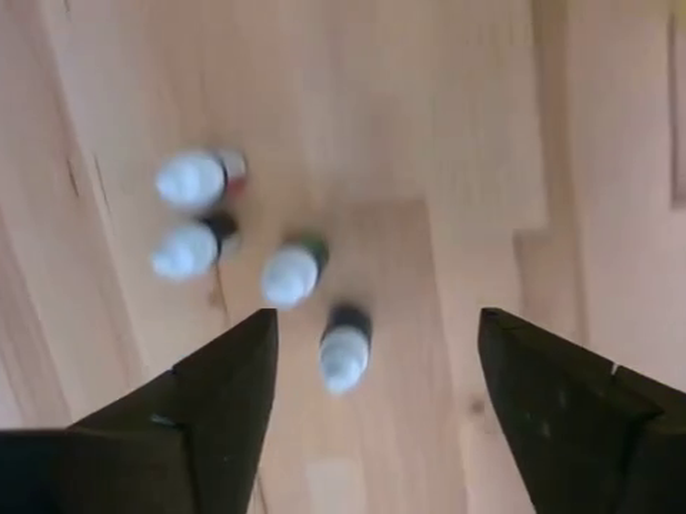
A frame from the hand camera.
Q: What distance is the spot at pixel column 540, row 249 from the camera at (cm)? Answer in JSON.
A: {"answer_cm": 17.7}
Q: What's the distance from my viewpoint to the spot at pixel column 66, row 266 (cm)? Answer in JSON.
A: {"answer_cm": 20.1}
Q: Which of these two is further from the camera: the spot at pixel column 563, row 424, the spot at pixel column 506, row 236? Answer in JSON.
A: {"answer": "spot at pixel column 506, row 236"}
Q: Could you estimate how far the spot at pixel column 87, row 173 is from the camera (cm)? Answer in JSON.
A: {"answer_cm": 18.9}
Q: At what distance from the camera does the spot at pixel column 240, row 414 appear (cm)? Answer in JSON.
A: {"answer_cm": 7.5}
